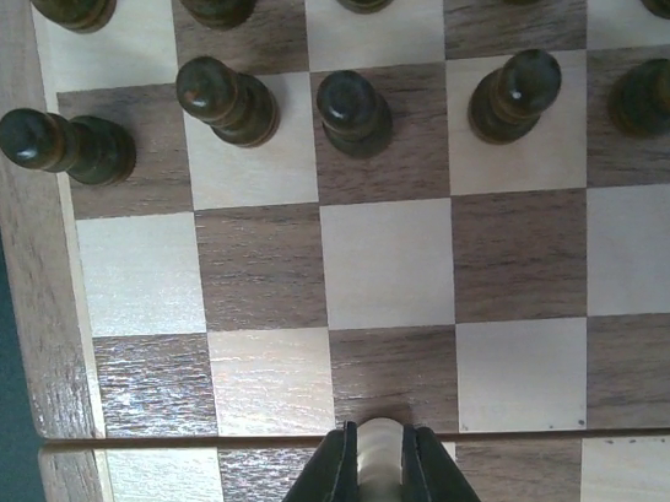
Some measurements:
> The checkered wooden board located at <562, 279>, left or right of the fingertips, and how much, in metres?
0.04 m right
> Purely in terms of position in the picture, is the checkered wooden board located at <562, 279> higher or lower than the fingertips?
Higher
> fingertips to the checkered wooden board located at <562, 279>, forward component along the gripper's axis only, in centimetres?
Roughly 3 cm
